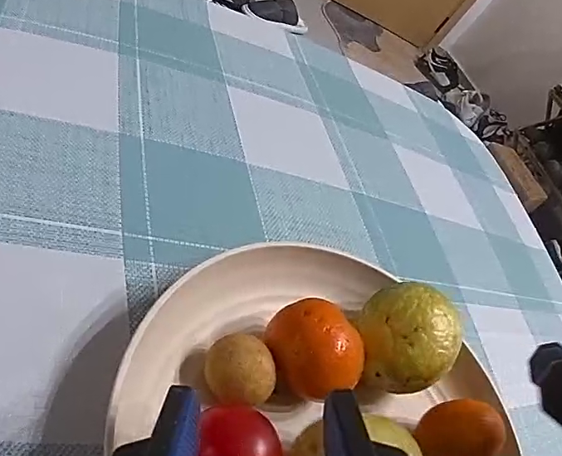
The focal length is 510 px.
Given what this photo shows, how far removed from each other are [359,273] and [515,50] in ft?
8.625

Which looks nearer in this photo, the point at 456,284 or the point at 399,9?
the point at 456,284

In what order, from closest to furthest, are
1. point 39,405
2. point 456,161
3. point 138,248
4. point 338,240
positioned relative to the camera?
1. point 39,405
2. point 138,248
3. point 338,240
4. point 456,161

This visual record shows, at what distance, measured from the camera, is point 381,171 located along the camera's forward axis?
0.410 meters

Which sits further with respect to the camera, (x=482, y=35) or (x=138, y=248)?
(x=482, y=35)

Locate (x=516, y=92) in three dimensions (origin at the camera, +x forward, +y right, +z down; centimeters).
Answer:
(235.7, 120.1, -71.0)

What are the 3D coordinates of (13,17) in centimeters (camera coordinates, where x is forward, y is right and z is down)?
(28.8, -17.6, -14.5)

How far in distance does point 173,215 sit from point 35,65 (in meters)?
0.130

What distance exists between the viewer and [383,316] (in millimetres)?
232

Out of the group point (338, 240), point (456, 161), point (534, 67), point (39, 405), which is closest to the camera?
point (39, 405)

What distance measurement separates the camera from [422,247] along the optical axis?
371 millimetres

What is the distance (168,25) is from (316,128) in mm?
144

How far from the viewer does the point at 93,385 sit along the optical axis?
0.182 m

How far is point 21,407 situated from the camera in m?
0.160

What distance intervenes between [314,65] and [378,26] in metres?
2.369

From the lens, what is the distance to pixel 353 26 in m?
2.339

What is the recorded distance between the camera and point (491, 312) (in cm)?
37.7

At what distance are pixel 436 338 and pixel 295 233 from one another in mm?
113

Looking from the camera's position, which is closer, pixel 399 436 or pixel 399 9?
pixel 399 436

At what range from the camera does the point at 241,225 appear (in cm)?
28.3

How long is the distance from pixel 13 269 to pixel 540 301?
0.444 metres

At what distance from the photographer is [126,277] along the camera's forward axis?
8.73 inches

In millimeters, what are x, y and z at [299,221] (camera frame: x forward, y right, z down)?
(312, 11, -4)
